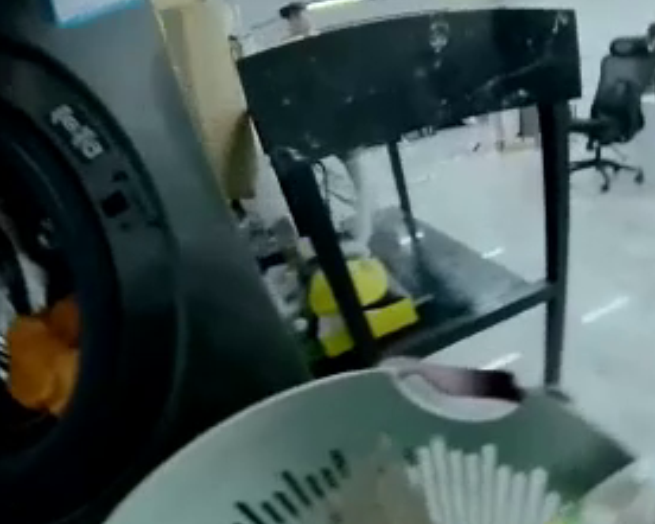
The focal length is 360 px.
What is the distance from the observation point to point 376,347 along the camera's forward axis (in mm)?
627

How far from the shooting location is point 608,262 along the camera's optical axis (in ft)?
4.24

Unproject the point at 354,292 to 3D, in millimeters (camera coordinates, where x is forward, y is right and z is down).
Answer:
(584, 43, 48)

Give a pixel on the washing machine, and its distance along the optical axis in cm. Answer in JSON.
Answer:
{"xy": [119, 240], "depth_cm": 30.9}

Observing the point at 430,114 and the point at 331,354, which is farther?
the point at 331,354

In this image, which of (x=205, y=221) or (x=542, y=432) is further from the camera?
(x=205, y=221)

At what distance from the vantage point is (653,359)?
0.74 meters

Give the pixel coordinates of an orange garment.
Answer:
(41, 356)

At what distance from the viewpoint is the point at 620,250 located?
1351 mm

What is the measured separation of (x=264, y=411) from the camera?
0.23m

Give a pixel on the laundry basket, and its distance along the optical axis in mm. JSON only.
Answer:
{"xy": [217, 496], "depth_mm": 221}

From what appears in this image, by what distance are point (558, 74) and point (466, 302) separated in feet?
1.50

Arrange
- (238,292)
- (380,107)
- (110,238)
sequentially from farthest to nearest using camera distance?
1. (380,107)
2. (238,292)
3. (110,238)

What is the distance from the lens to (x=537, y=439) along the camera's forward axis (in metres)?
0.16

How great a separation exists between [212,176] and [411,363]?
229 mm

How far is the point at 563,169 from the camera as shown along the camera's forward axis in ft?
1.88

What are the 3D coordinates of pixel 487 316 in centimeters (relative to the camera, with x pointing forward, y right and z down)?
(65.4, 31.2, 9.8)

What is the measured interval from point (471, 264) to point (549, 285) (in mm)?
221

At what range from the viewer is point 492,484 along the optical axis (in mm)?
204

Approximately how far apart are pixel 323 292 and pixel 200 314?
38.1 centimetres
